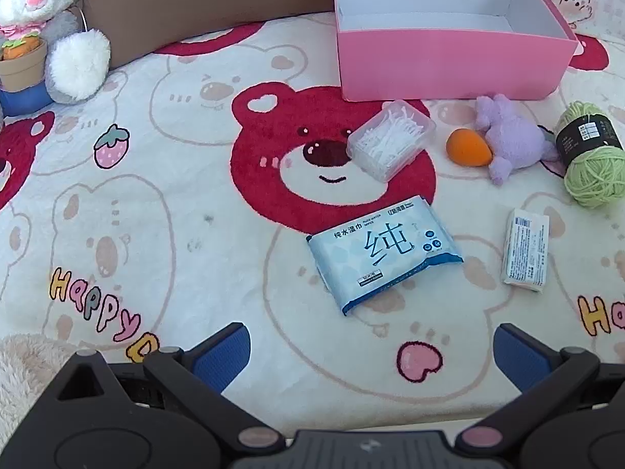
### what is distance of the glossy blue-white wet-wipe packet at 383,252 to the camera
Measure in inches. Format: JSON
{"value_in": 13.4}

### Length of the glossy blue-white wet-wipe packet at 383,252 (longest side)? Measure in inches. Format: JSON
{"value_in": 4.8}

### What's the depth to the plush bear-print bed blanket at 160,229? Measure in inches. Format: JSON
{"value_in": 14.5}

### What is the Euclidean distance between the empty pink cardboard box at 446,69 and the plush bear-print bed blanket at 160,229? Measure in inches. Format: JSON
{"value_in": 14.3}

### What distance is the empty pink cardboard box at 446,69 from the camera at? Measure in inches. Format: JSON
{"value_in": 15.8}

